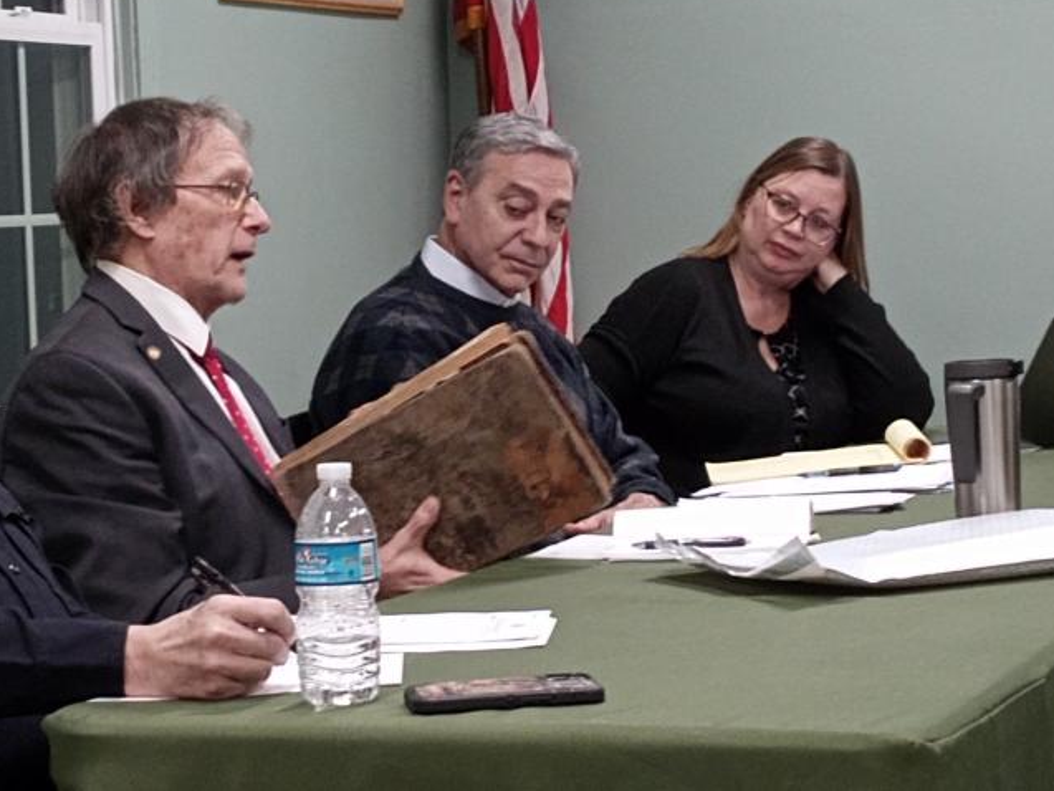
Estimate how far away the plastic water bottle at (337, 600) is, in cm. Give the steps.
Edge pixels: (338, 461), (337, 708)
Real size ≈ 21.1 cm
Size in the image = sqrt((338 - 337)^2 + (708 - 461)^2) = 247 px
Focal length ≈ 2130 px
Depth = focal length * real size / size in the image = 2130 * 21.1 / 247 = 182.0 cm
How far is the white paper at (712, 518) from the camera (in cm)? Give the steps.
Edge pixels: (614, 521), (813, 521)
Real size ≈ 26.1 cm
Size in the image = 813 - 614 = 199 px
Depth = focal length * real size / size in the image = 2130 * 26.1 / 199 = 279.4 cm
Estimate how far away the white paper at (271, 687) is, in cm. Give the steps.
Edge pixels: (92, 701), (403, 677)
Real size ≈ 28.1 cm
Size in the image = sqrt((403 - 92)^2 + (701 - 677)^2) = 312 px
Depth = focal length * real size / size in the image = 2130 * 28.1 / 312 = 191.8 cm
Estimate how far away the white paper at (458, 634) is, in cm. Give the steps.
Edge pixels: (379, 635), (555, 627)
Real size ≈ 17.3 cm
Size in the image = sqrt((555 - 379)^2 + (635 - 627)^2) = 176 px
Depth = focal length * real size / size in the image = 2130 * 17.3 / 176 = 209.4 cm
